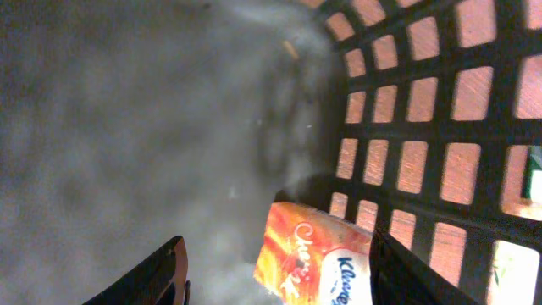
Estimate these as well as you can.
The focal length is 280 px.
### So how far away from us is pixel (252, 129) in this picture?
Around 17.8 centimeters.

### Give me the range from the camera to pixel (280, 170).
Around 18.8 centimeters.

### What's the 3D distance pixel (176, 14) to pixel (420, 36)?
Around 13.2 centimeters.

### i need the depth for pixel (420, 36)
Around 13.9 centimeters.

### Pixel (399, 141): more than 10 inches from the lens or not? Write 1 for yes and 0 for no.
0

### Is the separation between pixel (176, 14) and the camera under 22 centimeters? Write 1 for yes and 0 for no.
1

